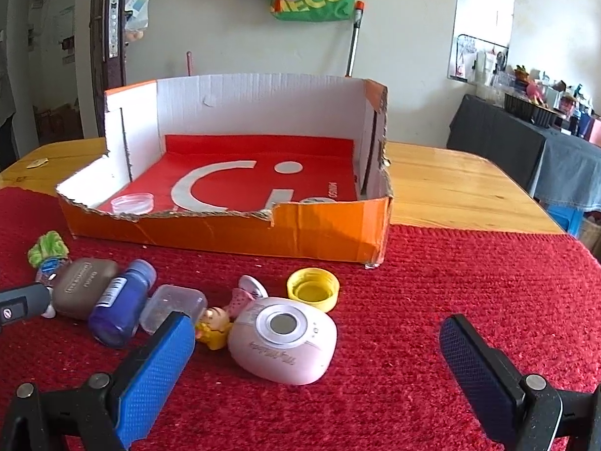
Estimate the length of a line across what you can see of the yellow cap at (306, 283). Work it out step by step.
Physical size ≈ 3.2 cm
Edges: (290, 277), (337, 296)
Size in pixels = √((337 - 290)² + (296 - 277)²) = 51 px
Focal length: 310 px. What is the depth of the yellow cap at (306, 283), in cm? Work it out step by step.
Depth = focal length × physical size / size in pixels = 310 × 3.2 / 51 = 19.5 cm
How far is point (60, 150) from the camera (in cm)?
44.7
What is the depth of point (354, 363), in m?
0.15
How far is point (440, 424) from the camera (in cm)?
11.7
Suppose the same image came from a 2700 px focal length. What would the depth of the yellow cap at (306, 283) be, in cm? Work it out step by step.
Depth = focal length × physical size / size in pixels = 2700 × 3.2 / 51 = 169.4 cm
